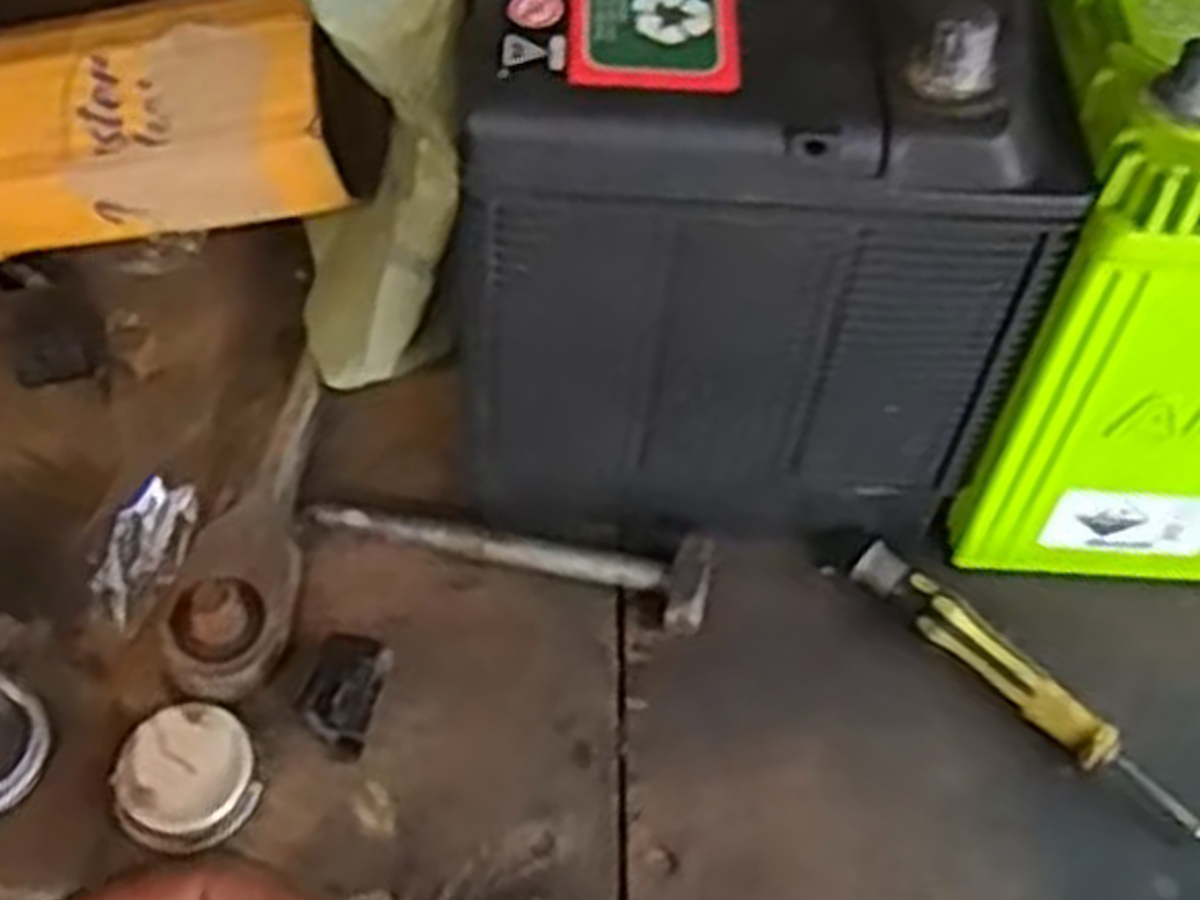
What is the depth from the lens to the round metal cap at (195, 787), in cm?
46.9
